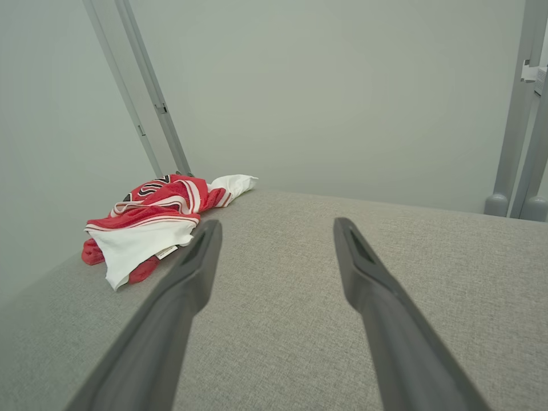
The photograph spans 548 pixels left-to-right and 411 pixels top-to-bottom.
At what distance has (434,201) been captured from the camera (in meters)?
0.669

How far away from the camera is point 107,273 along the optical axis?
1.167 feet

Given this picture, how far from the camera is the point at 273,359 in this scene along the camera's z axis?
230mm

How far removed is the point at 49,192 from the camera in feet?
2.316

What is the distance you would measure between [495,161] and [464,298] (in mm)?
459

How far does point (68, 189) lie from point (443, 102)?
0.931m

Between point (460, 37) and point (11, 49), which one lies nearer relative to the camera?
point (460, 37)

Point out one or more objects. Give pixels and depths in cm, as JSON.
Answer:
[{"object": "garment", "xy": [148, 229], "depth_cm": 39.4}]

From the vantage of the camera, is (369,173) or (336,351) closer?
(336,351)

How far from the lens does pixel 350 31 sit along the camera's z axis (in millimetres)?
585

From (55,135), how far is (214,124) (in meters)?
0.436

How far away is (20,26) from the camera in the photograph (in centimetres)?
62.0

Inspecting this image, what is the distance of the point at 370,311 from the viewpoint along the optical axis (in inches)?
3.05

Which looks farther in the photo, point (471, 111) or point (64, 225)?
point (64, 225)

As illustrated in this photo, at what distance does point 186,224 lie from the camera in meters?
0.413

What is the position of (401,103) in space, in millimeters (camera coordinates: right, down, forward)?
(271, -218, 603)

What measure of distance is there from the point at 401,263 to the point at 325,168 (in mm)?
513

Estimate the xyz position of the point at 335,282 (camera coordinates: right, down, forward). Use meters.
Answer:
(0.062, 0.078, 0.287)
